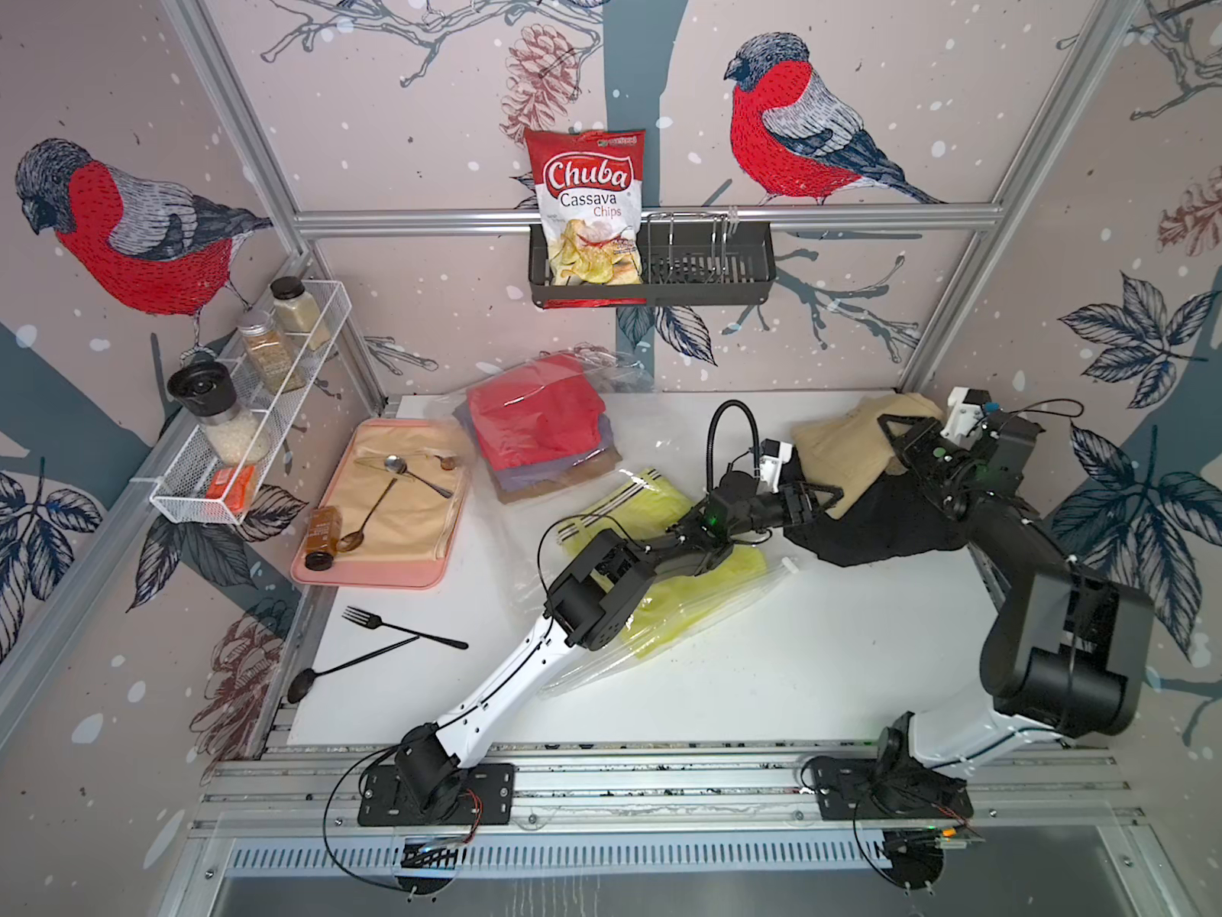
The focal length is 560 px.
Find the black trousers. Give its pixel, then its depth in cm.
(891, 520), 95.6 cm
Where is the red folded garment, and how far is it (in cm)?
(543, 409), 107.6 cm
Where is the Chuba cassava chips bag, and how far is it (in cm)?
(590, 204), 83.8 cm
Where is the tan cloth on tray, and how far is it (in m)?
(402, 487), 1.078 m
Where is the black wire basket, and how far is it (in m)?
(690, 259), 1.094 m
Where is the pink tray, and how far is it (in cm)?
(391, 516), 103.3 cm
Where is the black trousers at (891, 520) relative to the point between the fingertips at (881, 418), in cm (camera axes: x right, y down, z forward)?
4.8, 17.2, 6.4
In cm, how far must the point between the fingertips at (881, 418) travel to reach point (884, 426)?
2.5
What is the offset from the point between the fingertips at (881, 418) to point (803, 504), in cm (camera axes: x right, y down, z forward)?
-13.2, 13.7, -1.8
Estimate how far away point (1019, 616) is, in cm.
48.0
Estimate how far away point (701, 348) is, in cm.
121.3
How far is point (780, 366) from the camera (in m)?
1.23
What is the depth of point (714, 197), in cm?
96.4
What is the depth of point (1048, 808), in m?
0.73
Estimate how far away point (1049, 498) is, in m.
0.87
